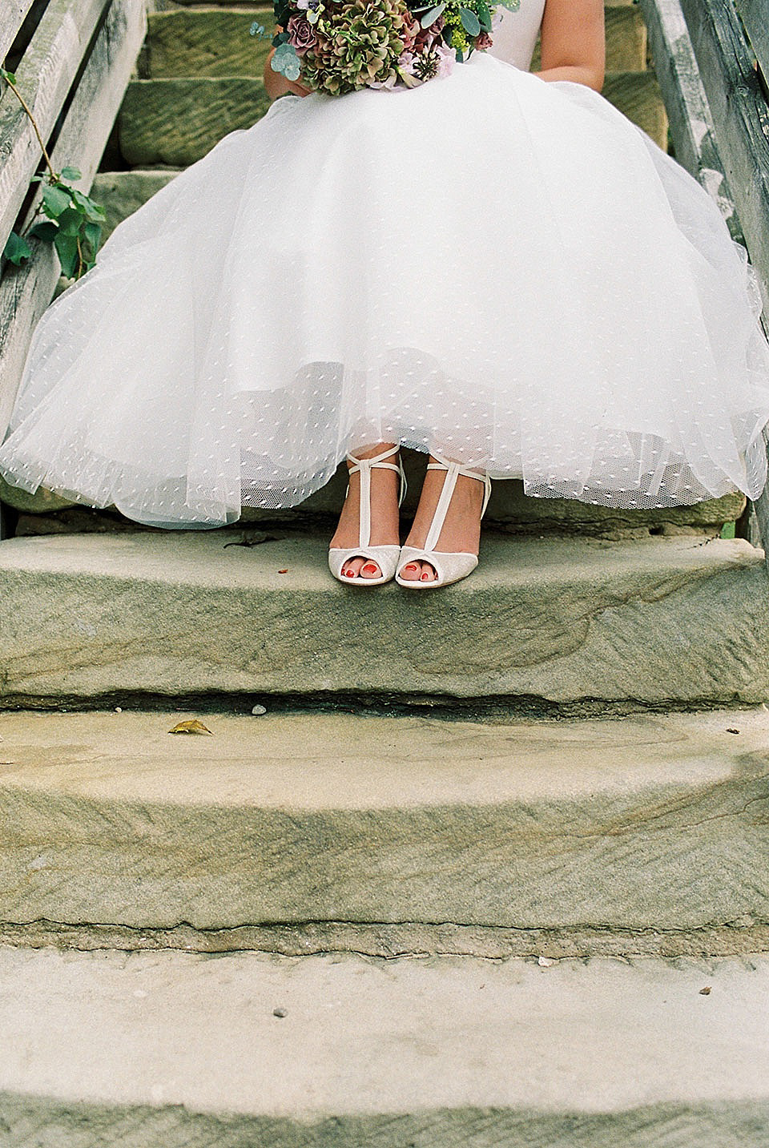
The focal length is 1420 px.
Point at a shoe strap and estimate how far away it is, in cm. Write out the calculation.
Location: (366, 487)
Endpoints: (360, 545), (384, 450)
Size in the image = √((384 − 360)² + (545 − 450)²) = 98 px
Real size ≈ 12.0 cm
Depth = focal length × real size ÷ size in the image = 1420 × 12.0 ÷ 98 = 173.9 cm
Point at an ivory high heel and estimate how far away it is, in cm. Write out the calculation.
Location: (364, 525)
Endpoints: (360, 585), (382, 451)
Size in the image = √((382 − 360)² + (585 − 451)²) = 136 px
Real size ≈ 15.8 cm
Depth = focal length × real size ÷ size in the image = 1420 × 15.8 ÷ 136 = 165.0 cm
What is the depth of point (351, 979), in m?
1.39
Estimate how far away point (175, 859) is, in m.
1.45
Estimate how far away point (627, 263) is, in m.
1.66
